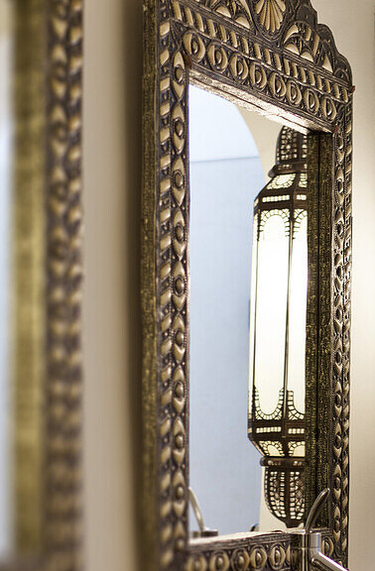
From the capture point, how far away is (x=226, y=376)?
1.33 meters

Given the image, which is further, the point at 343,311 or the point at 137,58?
the point at 343,311

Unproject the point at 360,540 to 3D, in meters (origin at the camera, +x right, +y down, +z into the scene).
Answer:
(0.24, 0.35, 1.68)

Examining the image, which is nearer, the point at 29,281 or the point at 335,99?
the point at 29,281

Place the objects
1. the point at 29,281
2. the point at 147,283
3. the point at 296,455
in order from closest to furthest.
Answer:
the point at 29,281 → the point at 147,283 → the point at 296,455

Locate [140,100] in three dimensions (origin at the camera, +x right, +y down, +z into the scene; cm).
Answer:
(-5, -18, 122)

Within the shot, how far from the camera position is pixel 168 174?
121 cm

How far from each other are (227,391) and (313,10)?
1.70 ft

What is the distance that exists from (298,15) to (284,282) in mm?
319

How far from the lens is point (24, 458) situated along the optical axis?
87 cm

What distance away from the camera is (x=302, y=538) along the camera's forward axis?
1.39 meters

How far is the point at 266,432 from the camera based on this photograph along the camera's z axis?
55.2 inches

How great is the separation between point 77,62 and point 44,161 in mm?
120

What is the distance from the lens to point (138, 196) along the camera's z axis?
1.21 metres

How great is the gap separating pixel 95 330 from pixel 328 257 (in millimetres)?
495

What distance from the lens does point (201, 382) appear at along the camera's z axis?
1.28 m

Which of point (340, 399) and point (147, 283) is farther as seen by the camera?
point (340, 399)

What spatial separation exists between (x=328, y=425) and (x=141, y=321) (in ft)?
1.40

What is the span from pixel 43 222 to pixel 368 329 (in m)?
0.87

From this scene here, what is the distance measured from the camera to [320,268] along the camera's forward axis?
5.04ft

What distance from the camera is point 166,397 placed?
46.8 inches

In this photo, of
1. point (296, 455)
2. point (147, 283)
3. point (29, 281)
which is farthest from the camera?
point (296, 455)

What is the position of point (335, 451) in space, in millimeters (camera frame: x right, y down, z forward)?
(186, 208, 1536)
